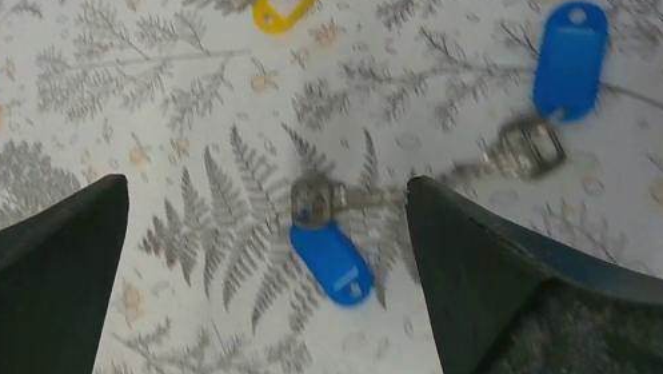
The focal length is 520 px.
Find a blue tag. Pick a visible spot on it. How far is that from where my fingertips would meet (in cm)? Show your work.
Where the fingertips would meet: at (266, 190), depth ≈ 14.9 cm
Blue tag: at (576, 26), depth ≈ 20.2 cm
Forward = object depth − fingertip depth = 20.2 − 14.9 = 5.3 cm
Right of the fingertips ≈ 12.1 cm
Down from the fingertips ≈ -5.7 cm
Distance = √(forward² + right² + down²) = √(5.3² + 12.1² + (-5.7)²) = 14.4 cm
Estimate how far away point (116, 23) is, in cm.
32.5
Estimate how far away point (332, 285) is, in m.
0.23
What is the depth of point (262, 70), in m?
0.27
